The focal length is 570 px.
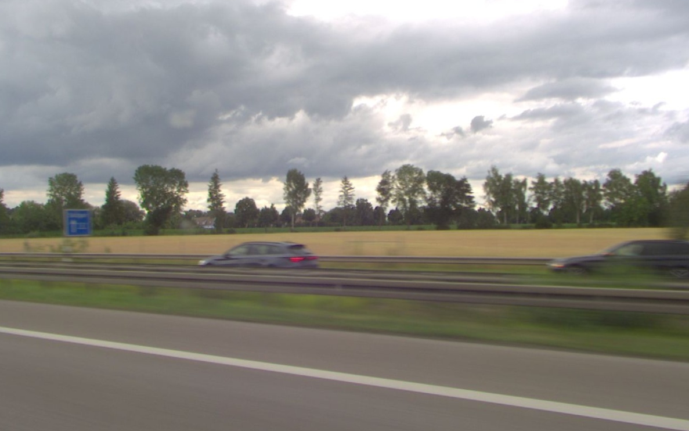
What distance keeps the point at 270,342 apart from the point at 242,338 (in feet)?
2.10

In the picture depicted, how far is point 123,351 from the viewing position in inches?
298

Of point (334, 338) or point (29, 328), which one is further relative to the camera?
point (29, 328)

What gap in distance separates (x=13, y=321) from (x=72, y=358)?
430 cm

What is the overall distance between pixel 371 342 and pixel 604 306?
3304mm

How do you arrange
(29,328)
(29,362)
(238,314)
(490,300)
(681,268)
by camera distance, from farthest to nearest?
(681,268), (238,314), (29,328), (490,300), (29,362)

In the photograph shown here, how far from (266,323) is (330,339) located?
2.02 meters

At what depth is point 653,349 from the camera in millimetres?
7580

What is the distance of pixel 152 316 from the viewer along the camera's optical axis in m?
11.1

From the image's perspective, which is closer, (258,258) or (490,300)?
(490,300)

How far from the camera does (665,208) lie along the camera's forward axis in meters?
24.2

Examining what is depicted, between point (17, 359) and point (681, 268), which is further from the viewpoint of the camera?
point (681, 268)

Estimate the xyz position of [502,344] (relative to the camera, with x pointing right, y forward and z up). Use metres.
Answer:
(2.24, 8.17, -1.77)

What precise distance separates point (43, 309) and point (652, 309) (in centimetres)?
1168

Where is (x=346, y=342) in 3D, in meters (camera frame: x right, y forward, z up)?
(0.02, 8.35, -1.80)

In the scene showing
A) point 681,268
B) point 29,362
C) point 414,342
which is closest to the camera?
point 29,362

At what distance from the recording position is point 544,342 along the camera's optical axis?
8.10 meters

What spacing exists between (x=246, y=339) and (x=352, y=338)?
1593 millimetres

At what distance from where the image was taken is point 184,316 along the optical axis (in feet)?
36.0

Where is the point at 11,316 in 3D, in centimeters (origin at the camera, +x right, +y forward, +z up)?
(-658, 1092, -192)

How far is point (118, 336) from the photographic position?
28.7ft

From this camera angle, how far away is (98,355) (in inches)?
285

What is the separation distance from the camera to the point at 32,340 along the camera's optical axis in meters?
8.39
